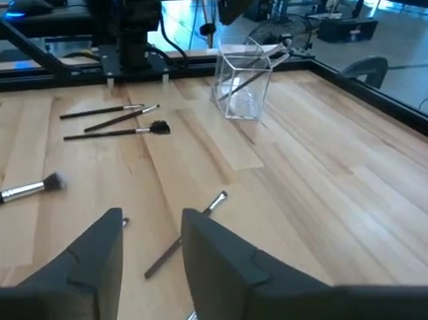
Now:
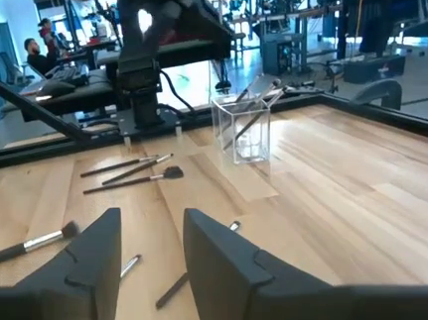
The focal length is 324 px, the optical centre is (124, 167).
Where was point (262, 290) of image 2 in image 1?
on the gripper
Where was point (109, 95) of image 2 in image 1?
[88, 23]
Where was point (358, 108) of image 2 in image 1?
[346, 82]
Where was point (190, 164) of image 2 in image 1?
[176, 120]
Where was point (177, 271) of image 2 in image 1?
[166, 238]
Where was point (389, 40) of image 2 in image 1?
[366, 0]
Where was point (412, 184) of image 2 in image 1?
[385, 171]
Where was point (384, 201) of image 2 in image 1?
[360, 185]
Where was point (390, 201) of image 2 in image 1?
[365, 186]
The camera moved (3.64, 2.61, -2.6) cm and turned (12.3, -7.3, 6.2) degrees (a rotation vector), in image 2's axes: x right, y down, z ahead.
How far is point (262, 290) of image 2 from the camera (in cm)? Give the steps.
Same point in image 1: it moves with the camera, so can't triangulate
Estimated depth ~ 5.9 cm
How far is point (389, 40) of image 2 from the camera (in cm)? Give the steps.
Same point in image 1: (366, 0)
Lens distortion: small
With the camera's turn undone = (366, 0) rotated by (-12.3, 7.3, -6.2) degrees = (393, 42)
Parallax in x = 393 - 389 = 4 px, too small to triangulate
Estimated depth ~ 369.3 cm
